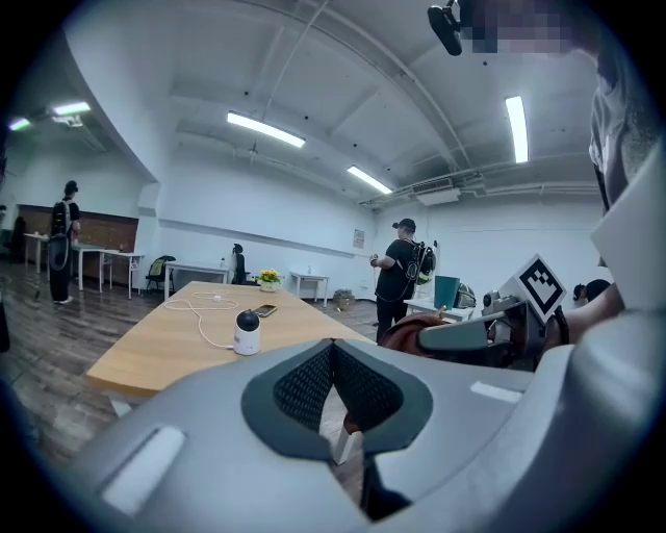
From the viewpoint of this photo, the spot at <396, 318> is 1.71 m away.
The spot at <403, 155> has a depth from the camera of 2.73 m.
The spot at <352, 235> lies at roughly 4.61 m from the camera.
